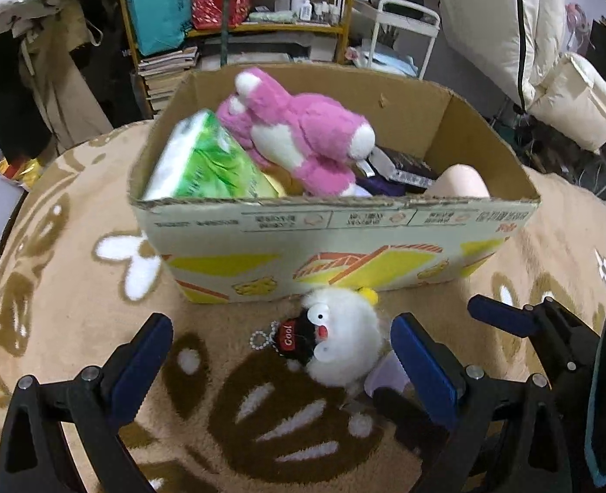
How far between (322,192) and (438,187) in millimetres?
97

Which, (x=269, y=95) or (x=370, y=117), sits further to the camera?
(x=370, y=117)

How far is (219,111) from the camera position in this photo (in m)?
0.165

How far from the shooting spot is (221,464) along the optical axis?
0.418 feet

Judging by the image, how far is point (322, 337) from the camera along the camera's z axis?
0.146m

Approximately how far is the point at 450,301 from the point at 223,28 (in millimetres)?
780

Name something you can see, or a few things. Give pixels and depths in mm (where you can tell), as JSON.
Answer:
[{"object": "white fluffy toy", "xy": [345, 343], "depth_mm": 144}, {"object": "dark book", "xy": [405, 169], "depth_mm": 227}, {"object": "beige rug", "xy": [69, 304], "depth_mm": 162}, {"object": "cardboard box", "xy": [329, 234], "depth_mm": 120}, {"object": "cluttered shelf", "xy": [286, 27], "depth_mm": 612}, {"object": "white cart", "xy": [403, 30]}]

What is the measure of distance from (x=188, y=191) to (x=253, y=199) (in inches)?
1.01

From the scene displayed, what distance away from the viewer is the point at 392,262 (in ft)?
0.516

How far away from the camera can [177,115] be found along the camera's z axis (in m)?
0.146

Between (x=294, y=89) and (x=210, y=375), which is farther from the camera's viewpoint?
(x=294, y=89)

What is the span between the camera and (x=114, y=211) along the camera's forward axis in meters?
0.216

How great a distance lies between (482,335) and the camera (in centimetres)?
19.4

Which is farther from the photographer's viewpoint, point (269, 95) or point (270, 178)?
point (270, 178)

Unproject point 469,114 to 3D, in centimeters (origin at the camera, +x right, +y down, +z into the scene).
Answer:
(15.5, -11.8, 18.8)

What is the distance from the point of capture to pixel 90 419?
1.58 inches

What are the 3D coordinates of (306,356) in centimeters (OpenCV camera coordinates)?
(0.3, 6.3, 14.6)

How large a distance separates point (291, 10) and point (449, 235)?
2.938 ft
